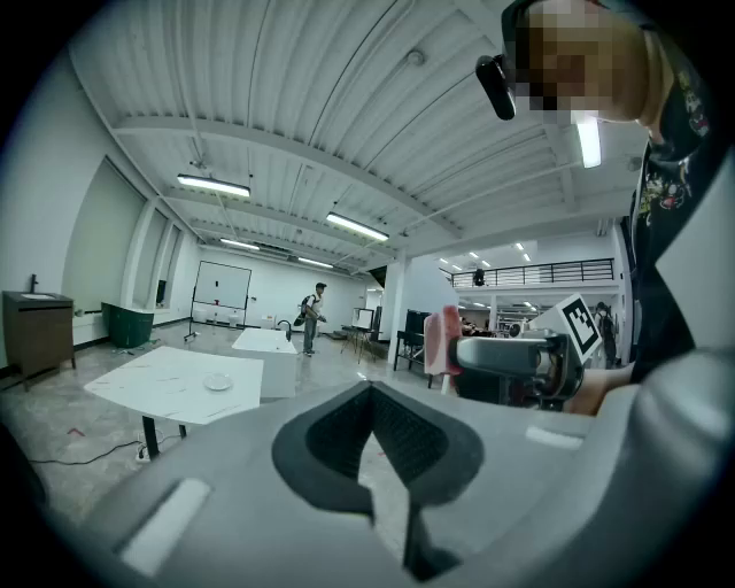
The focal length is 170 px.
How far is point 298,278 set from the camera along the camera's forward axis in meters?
5.44

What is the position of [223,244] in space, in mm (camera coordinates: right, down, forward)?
(-4676, -1615, 4491)

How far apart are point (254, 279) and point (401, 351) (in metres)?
4.93

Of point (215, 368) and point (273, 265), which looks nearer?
point (215, 368)

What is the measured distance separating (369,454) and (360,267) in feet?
15.83

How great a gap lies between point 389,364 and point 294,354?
2568mm

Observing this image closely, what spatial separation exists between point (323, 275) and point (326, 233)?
82.95 inches

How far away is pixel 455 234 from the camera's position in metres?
2.91

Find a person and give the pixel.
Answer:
(310, 317)

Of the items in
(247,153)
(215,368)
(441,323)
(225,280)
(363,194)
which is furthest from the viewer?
(225,280)

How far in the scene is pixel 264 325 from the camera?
5.05 m

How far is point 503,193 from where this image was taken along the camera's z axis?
1.84 meters

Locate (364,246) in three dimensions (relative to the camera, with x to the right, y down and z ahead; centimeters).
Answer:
(-10.5, -117.0, 413.3)

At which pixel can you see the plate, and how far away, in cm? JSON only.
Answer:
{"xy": [219, 381], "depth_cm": 60.2}

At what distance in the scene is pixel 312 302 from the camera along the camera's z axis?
12.571 feet

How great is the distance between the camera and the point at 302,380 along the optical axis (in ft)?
7.87

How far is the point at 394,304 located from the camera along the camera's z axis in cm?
462.2

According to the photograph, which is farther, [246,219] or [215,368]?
[246,219]

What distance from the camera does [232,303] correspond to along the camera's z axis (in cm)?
333.3
